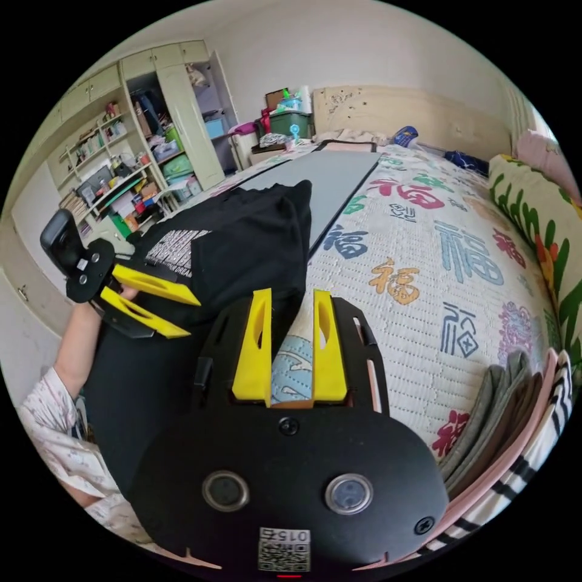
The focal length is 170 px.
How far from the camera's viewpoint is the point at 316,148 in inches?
53.05

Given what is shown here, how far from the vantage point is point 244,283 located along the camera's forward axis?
12.13 inches

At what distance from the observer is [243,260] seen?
350 mm

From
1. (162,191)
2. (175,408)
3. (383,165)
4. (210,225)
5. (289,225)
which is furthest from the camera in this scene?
(162,191)

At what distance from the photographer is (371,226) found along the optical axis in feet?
1.174

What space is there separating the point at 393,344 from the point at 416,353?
3.8 centimetres

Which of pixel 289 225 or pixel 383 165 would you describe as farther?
pixel 383 165

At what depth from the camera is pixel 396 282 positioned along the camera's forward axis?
10.30 inches

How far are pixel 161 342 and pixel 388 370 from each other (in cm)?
38.8

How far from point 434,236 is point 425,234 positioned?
25mm

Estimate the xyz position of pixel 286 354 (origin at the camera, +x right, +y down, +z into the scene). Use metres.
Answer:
(-0.004, 0.082, 0.239)

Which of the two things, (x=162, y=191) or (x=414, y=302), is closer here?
(x=414, y=302)

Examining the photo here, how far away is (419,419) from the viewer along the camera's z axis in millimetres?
145

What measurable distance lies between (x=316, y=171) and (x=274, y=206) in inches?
17.32

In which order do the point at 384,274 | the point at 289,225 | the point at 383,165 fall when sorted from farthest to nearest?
1. the point at 383,165
2. the point at 289,225
3. the point at 384,274

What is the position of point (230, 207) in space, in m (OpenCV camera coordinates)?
(-0.221, -0.340, 0.569)

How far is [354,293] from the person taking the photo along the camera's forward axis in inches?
10.56

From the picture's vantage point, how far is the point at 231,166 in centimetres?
308.6

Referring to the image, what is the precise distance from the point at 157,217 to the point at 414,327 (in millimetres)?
3904

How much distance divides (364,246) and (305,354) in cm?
24.5

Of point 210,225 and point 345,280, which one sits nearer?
point 345,280

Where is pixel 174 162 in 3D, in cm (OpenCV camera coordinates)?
(-207.5, -243.5, 206.6)

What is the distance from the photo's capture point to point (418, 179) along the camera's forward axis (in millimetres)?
530
